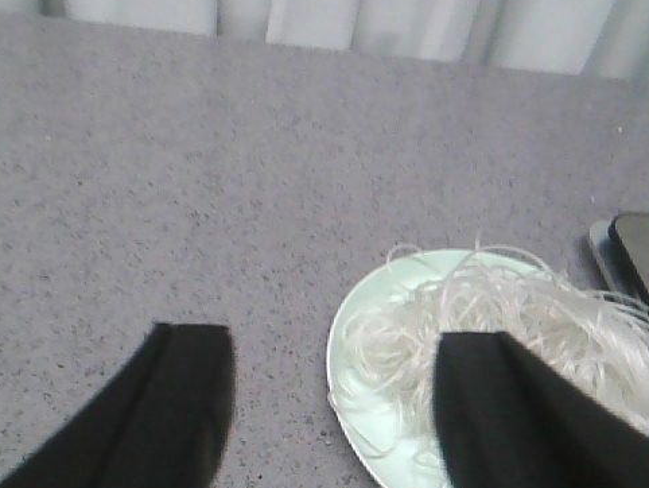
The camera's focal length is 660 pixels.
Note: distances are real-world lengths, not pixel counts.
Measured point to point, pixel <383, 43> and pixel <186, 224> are 32.3 cm apart.
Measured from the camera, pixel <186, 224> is 43.1 cm away.
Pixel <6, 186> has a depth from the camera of 43.4 cm.
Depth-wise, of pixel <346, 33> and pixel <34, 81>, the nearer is pixel <34, 81>.
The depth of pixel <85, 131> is 48.6 cm.
